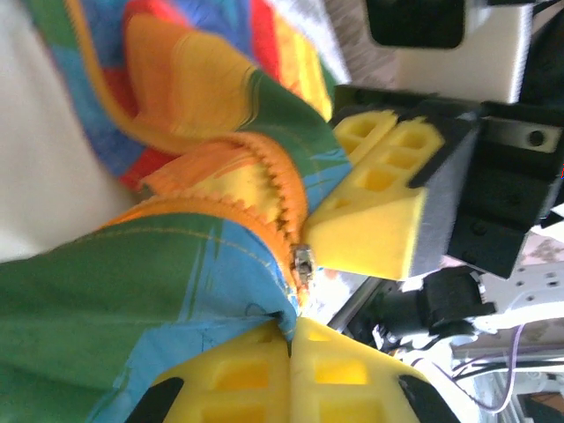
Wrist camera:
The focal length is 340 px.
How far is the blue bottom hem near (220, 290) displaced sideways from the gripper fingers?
Left: 1.8 cm

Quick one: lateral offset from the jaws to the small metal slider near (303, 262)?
Right: 0.4 cm

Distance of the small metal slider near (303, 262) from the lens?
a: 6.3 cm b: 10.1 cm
b

